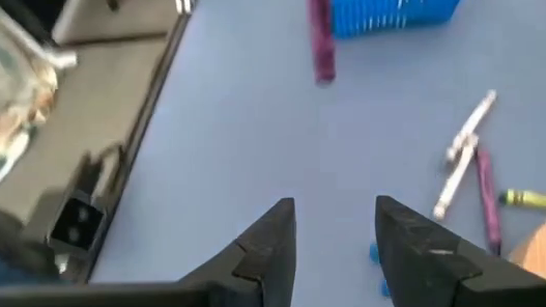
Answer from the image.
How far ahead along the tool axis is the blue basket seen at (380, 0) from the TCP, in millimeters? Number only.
270
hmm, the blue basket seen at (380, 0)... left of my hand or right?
right
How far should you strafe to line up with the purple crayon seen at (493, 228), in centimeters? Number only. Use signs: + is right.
+12.7
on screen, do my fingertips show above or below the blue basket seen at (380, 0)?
below
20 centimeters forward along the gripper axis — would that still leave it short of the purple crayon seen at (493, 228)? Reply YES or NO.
NO
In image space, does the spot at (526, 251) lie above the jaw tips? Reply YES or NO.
NO
